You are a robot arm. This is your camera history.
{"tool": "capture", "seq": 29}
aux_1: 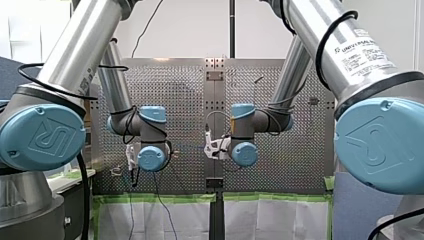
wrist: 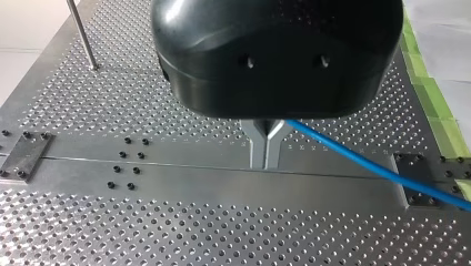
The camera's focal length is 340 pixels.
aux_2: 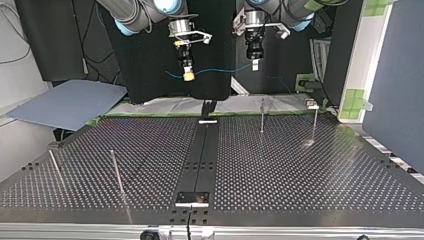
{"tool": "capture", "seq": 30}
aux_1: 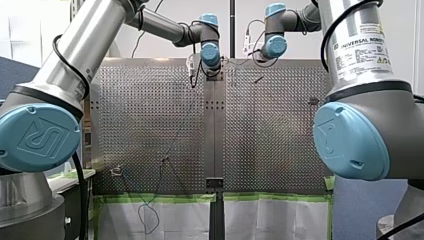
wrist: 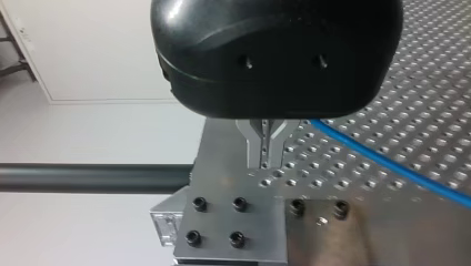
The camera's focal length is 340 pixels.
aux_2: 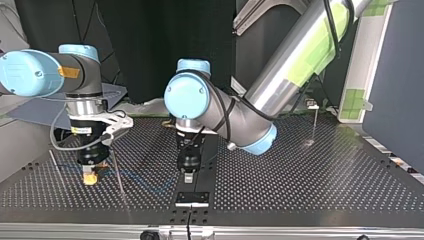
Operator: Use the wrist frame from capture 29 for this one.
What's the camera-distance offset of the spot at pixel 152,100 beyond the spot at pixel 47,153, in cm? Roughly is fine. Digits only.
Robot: 9
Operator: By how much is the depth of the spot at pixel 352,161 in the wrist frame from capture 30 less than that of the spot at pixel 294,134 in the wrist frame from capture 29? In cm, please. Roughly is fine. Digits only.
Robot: 31
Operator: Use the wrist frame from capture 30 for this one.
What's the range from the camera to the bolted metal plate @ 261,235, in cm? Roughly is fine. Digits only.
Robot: 23
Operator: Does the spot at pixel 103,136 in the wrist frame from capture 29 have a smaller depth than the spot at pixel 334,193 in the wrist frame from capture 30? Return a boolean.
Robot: false
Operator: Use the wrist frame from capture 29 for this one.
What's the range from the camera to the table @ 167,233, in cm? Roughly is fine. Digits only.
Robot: 47
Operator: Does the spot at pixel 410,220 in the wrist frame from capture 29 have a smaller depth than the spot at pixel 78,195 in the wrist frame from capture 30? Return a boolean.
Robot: true
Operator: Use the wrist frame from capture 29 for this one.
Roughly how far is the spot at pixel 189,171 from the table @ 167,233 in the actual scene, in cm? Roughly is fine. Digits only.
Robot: 11
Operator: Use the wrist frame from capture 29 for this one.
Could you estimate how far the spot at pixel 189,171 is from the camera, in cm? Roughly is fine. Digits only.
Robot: 54
